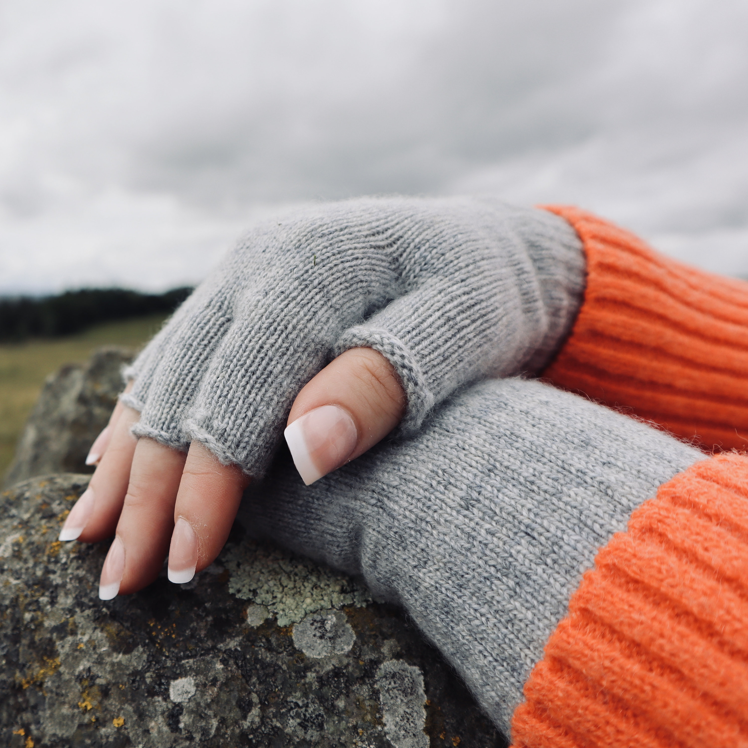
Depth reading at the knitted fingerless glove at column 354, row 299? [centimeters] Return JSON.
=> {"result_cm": 13.6}
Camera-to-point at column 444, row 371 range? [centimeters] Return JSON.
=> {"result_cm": 13.4}
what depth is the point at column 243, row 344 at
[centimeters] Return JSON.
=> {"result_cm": 12.8}
